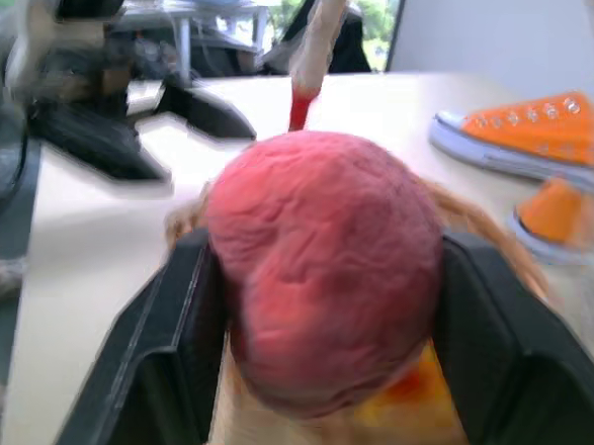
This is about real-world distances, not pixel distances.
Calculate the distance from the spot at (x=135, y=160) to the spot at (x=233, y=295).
About 3.8 inches, straight-line.
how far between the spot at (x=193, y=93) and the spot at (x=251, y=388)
~7.2 inches
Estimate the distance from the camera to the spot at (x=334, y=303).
Roughly 2.7 inches.
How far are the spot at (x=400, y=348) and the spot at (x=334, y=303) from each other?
That's roughly 0.7 inches.
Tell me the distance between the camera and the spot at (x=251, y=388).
About 3.2 inches from the camera.
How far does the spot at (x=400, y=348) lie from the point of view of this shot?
Roughly 2.9 inches.
